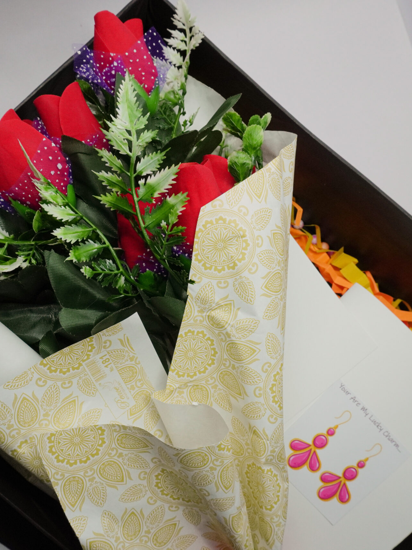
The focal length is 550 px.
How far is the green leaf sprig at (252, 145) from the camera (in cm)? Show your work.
Endpoints: (256, 124), (253, 160)
Real size ≈ 2.5 cm
Size in the image = √((256 - 253)² + (160 - 124)²) = 36 px
Depth = focal length · real size / size in the image = 550 · 2.5 / 36 = 38.2 cm
